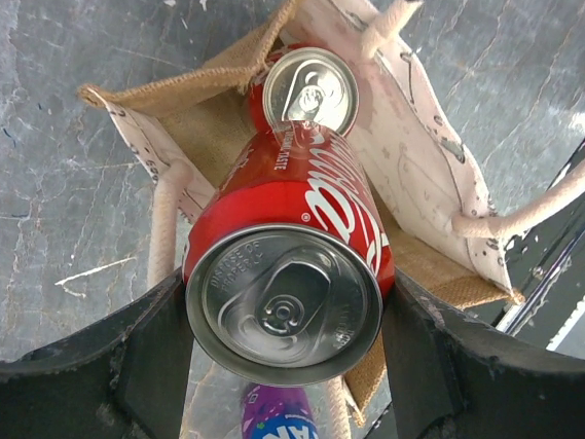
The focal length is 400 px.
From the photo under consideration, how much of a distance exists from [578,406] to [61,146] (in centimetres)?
34.4

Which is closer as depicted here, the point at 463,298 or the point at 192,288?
the point at 192,288

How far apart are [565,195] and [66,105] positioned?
0.326 metres

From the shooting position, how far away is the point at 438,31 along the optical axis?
335 mm

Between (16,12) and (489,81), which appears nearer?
(16,12)

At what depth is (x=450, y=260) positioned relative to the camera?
0.258m

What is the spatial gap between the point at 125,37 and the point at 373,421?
41.7 cm

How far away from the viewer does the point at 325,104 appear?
21.9 cm

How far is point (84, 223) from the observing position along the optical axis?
0.321 meters

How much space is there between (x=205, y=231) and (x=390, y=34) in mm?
129

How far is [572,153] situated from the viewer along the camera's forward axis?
0.382m

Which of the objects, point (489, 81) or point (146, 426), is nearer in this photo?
point (146, 426)

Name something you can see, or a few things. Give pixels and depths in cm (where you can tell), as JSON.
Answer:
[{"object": "bag", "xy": [379, 108]}, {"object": "held can", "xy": [281, 435], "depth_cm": 30.1}]

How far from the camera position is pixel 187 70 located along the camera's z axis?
30.9 centimetres

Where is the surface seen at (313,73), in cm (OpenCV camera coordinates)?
(1.1, -7.8, 21.4)

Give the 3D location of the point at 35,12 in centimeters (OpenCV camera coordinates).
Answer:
(-18.4, -14.8, 28.4)

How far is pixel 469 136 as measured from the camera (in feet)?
1.181

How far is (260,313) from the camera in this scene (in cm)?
10.8
